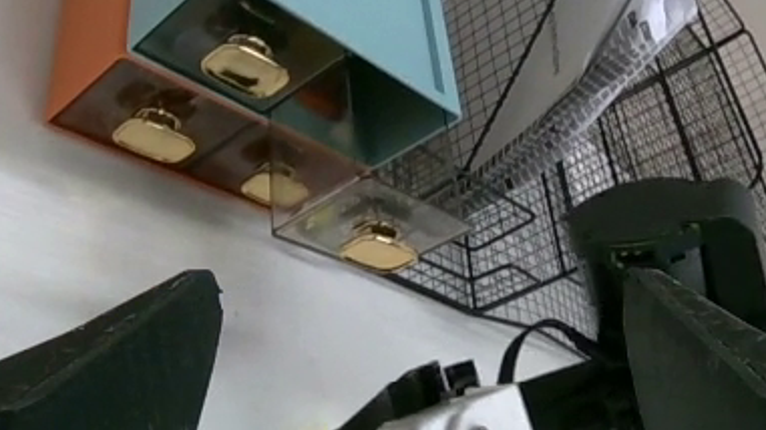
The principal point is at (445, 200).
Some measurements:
pos of the brass drawer knob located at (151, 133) relative to cam, x right, y down, z forward, in centimetres

(-14.6, -3.3, 39.1)

